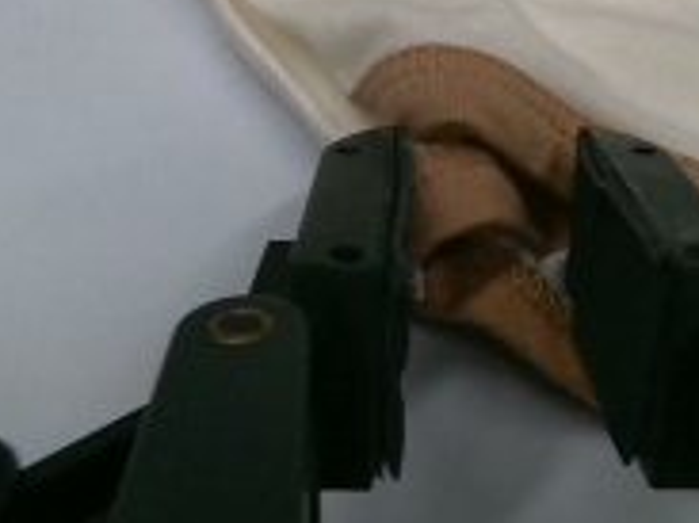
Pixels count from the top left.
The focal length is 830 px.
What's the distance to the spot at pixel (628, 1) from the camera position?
118 millimetres.
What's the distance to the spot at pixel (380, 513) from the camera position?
98 millimetres.
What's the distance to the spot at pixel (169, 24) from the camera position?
129 millimetres.
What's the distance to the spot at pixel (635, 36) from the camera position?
115 millimetres.
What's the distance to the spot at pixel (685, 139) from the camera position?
105 millimetres.
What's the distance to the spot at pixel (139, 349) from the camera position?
109 millimetres.
